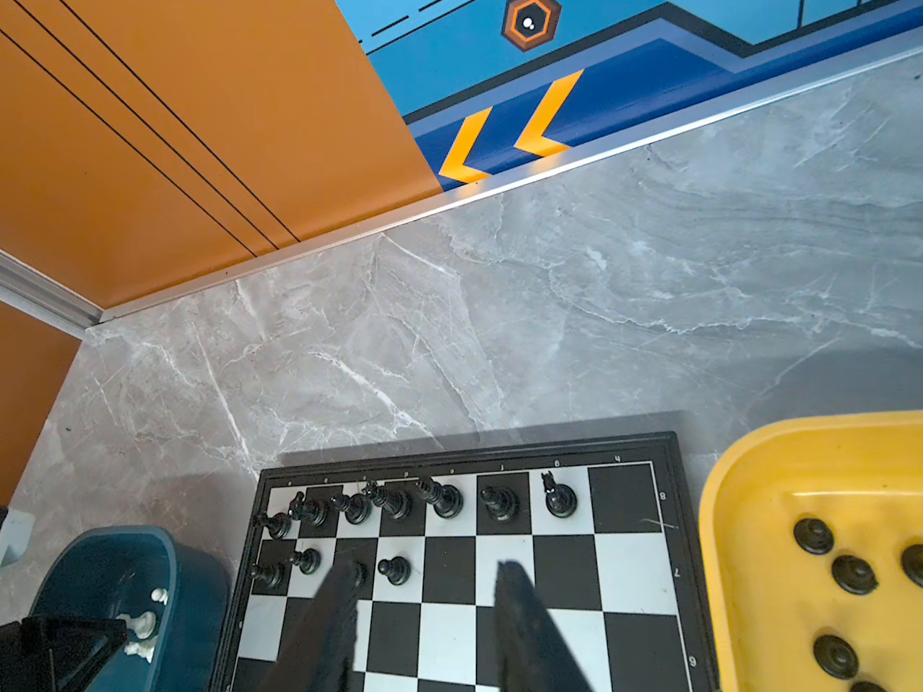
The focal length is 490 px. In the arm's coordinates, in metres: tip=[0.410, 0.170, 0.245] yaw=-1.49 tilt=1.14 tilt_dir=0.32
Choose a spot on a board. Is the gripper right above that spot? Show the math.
Board: at (609, 561)
Going straight down, the gripper lands at: (609, 639)
Error right in the image ≈ 0.008 m
Error up in the image ≈ 0.033 m
Image right, in the arm's axes = (cos(yaw), sin(yaw)) = (cos(-1.49), sin(-1.49)) = (0.081, -0.997)
Image up, in the arm's axes = (-sin(yaw), cos(yaw)) = (0.997, 0.081)
Move = error right * image right + error up * image up = 0.008 * (0.081, -0.997) + 0.033 * (0.997, 0.081) = (0.034, -0.005) m
New position = tip + move = (0.410, 0.170) + (0.034, -0.005) = (0.444, 0.165) m
Distance to move = sqrt(0.034^2 + (-0.005)^2) = 0.034 m
Lined up (within 0.02 m)? 0.034 >= 0.02, so no
